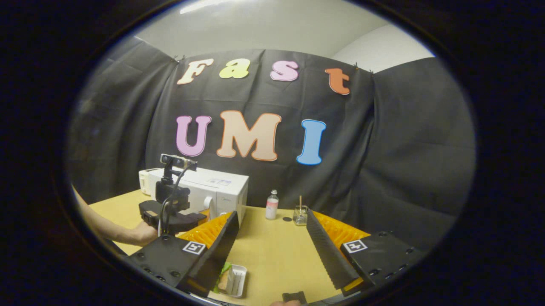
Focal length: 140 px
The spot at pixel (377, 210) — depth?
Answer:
56.8 cm
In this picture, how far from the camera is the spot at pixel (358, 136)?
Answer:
79.2 cm
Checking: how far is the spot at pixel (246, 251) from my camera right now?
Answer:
39.3 cm
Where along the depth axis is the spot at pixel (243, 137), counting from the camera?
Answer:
78.9 cm
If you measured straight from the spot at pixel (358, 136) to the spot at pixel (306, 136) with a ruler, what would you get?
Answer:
38.1 cm
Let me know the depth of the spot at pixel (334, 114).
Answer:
79.0 cm
